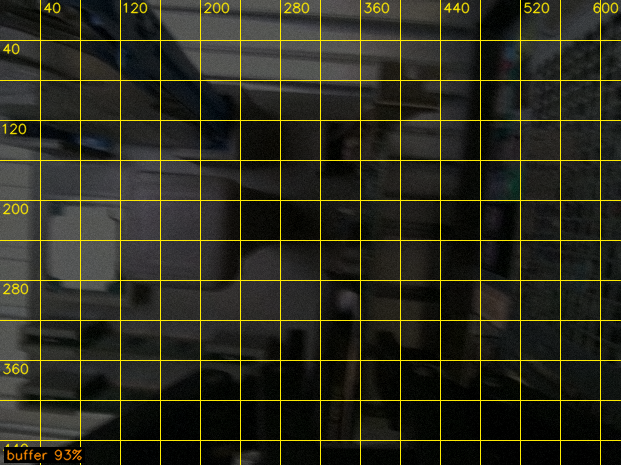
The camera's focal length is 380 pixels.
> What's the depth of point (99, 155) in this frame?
23.3 cm.
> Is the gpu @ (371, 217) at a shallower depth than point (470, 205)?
Yep.
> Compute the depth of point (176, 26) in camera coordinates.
23.6 cm.
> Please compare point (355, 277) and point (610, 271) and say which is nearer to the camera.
Point (610, 271).
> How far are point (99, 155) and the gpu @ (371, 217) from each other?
17.6 cm.
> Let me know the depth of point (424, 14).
22.9 cm.
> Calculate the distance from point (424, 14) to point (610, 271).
18.6 cm.
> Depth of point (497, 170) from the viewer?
20.5 cm.
